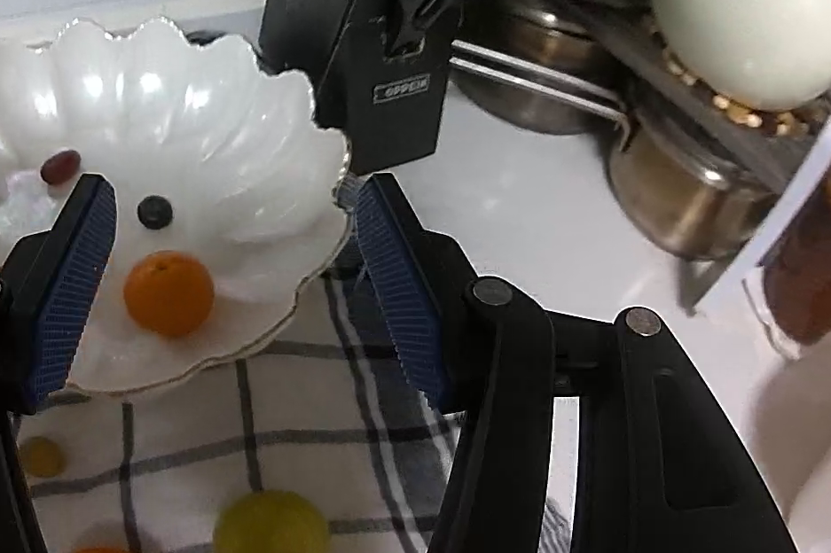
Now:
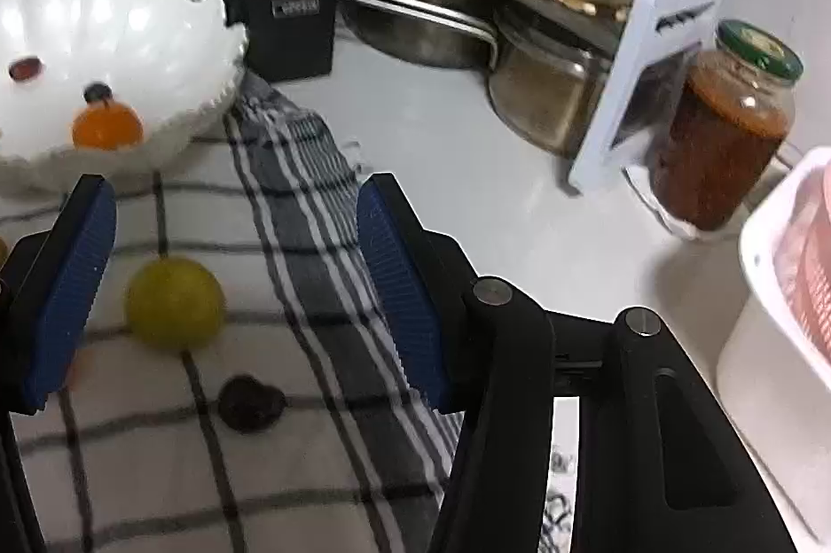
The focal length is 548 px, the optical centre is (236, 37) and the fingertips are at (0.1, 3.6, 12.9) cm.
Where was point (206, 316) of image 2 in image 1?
out of view
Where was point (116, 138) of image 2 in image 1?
[187, 326]
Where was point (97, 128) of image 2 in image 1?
[161, 306]
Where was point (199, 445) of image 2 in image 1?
out of view
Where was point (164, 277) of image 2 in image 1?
[264, 534]
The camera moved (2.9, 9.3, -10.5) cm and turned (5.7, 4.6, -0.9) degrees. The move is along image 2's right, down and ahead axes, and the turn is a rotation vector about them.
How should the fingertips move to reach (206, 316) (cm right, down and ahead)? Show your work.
Same point in image 1: out of view, so can't triangulate
Depth: about 22.4 cm
Right of the camera: about -1.4 cm
Down from the camera: about 12.6 cm
From the fingertips = (right, down, depth) - fingertips = (-1.4, 12.6, 22.4) - (0.1, 3.6, 12.9) = (-1.5, 9.0, 9.5) cm
Between the fingers? no
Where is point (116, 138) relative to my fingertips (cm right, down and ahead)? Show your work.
Same point in image 1: (187, 326)
Lens distortion: noticeable, but triangulation still works here
With the camera's turn undone = (187, 326) rotated by (-5.7, -4.6, 0.9) degrees = (132, 402)
Parallax in y = 402 - 138 = 264 px
Pixels from centre = 402 - 37 = 365 px
Depth = (focal length * move down - pixels from centre * move ahead) / parallax = (548 * 9.3 - 365 * (-10.5)) / 264 = (5096.4 - (-3832.5)) / 264 = 8928.9 / 264 = 33.8 cm
Right of the camera: about -7.6 cm
Down from the camera: about 6.5 cm
From the fingertips = (right, down, depth) - fingertips = (-7.6, 6.5, 33.8) - (0.1, 3.6, 12.9) = (-7.7, 2.9, 20.9) cm
Between the fingers? no
